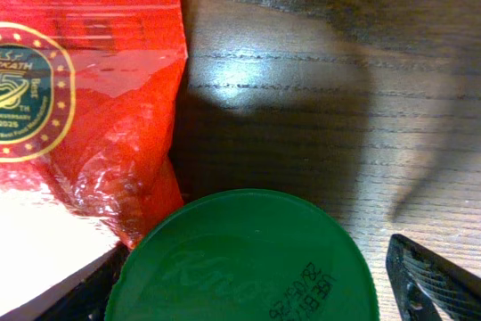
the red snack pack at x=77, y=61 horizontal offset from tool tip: 3 cm left
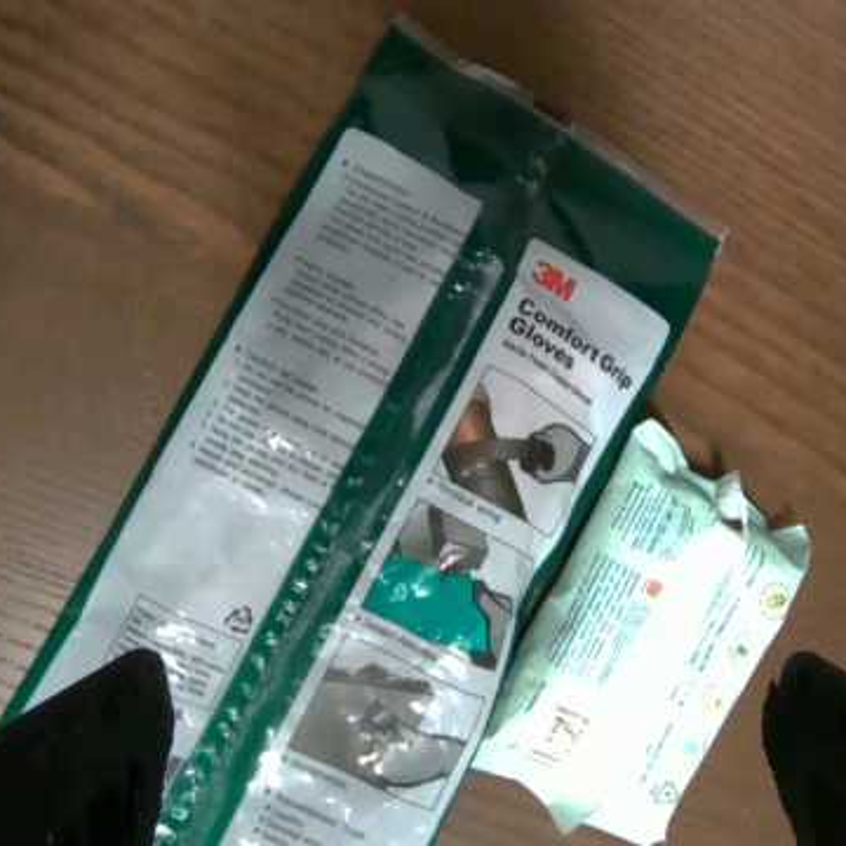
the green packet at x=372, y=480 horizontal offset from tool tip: 3 cm left
